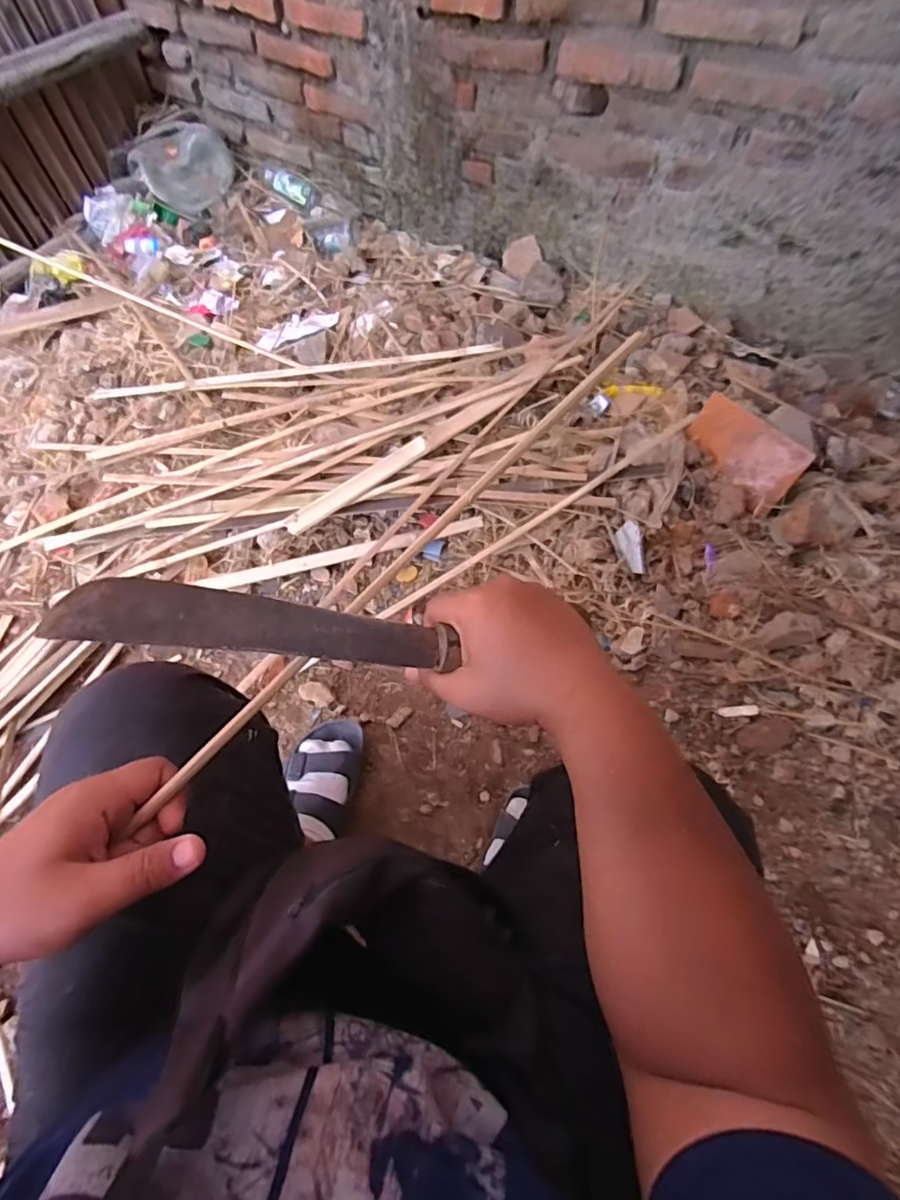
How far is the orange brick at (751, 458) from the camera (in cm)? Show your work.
Edges: (694, 418), (793, 486)
True size ≈ 20.7 cm
Size in pixels = sqrt((793 - 694)^2 + (486 - 418)^2) = 120 px
Focal length ≈ 570 px
Depth = focal length * true size / size in pixels = 570 * 20.7 / 120 = 98.3 cm
